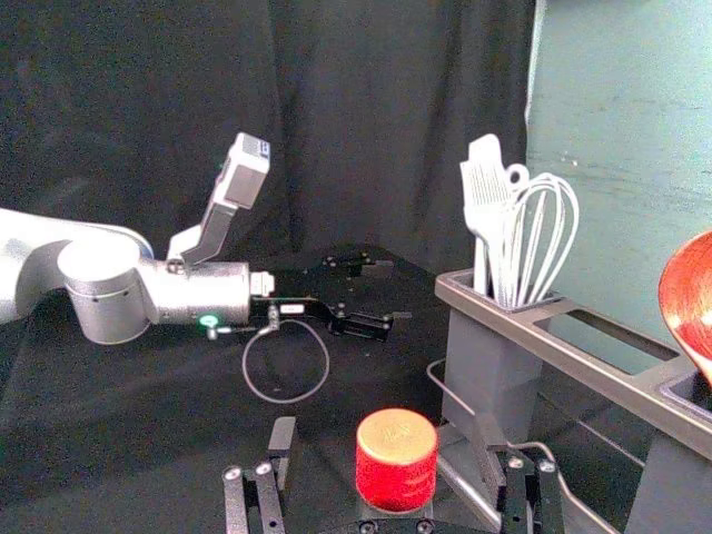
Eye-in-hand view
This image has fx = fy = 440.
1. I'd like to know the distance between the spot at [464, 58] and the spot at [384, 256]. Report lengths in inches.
About 16.0 inches, straight-line.
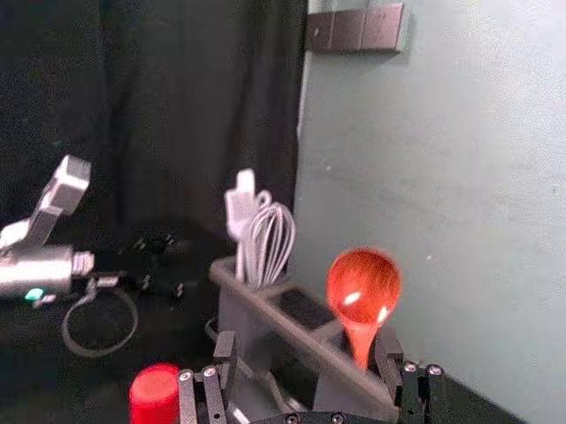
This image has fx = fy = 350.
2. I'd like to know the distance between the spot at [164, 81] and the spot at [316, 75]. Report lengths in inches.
About 15.4 inches, straight-line.
